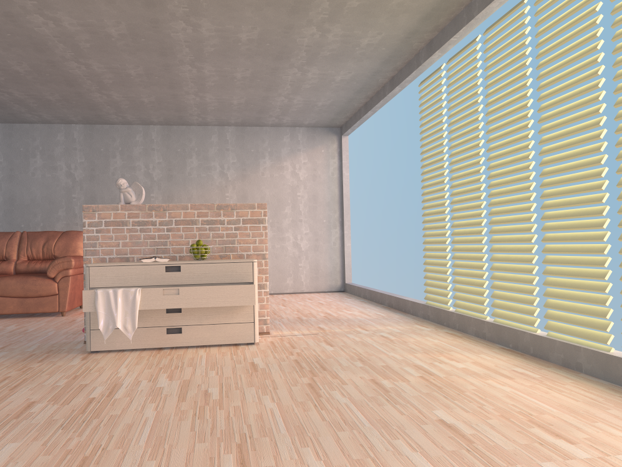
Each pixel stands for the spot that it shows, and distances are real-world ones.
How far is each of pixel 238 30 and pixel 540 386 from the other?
11.4 ft

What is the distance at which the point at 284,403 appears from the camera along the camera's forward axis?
247 centimetres

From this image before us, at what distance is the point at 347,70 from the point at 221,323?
3.02 m

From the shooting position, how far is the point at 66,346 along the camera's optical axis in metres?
4.08

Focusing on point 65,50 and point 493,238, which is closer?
point 493,238

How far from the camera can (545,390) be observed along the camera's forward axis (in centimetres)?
259

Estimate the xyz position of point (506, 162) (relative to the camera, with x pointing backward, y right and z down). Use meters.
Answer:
(-3.70, 1.30, -0.48)

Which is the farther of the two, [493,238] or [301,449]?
[493,238]

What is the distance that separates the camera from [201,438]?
2045 millimetres

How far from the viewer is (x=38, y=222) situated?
24.9 ft

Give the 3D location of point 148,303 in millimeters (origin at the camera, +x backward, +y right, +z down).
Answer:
(-3645, -1070, 459)

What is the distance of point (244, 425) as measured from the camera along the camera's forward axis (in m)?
2.18

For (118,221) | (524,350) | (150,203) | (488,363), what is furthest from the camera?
(150,203)

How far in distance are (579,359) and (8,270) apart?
607 centimetres

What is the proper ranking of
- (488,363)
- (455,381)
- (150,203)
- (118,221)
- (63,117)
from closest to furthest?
1. (455,381)
2. (488,363)
3. (118,221)
4. (63,117)
5. (150,203)

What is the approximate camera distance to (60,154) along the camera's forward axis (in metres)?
7.66

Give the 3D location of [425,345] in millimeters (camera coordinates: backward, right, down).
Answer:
(-3801, 784, 769)

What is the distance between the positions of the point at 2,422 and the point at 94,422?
1.28 ft

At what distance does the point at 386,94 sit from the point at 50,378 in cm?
446

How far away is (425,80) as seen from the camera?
5.04 metres

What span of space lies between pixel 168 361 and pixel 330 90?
3.90 metres

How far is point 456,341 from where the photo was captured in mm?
3943
